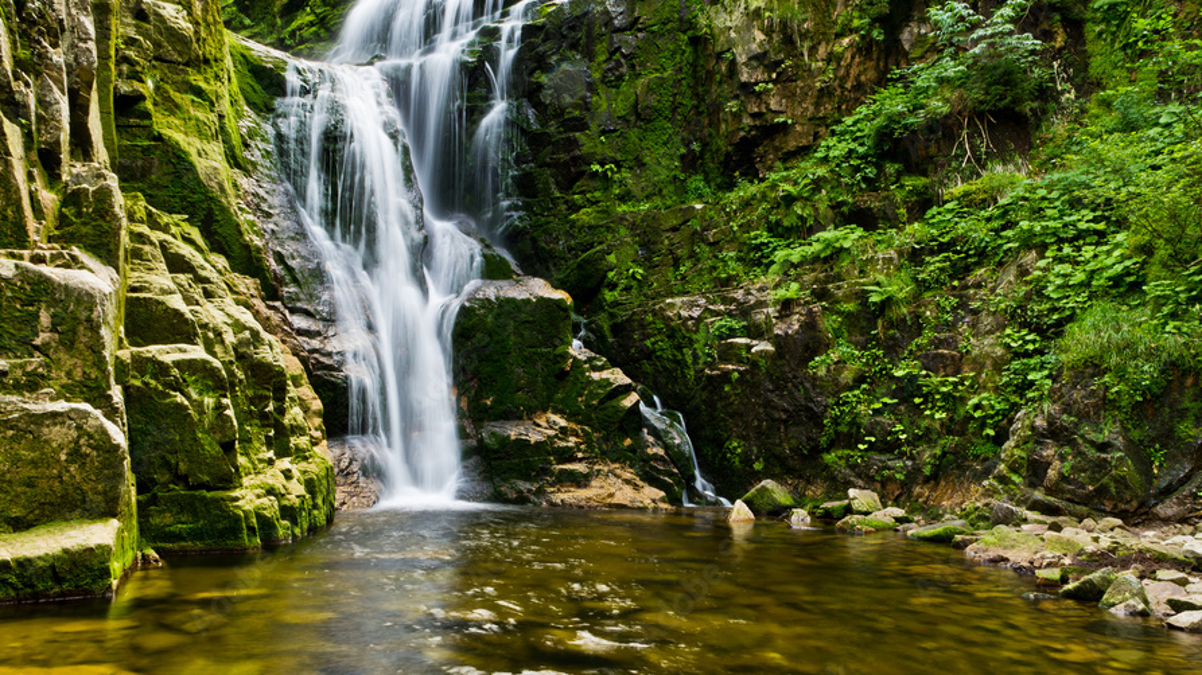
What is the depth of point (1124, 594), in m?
5.16
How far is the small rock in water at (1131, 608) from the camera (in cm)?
500.8
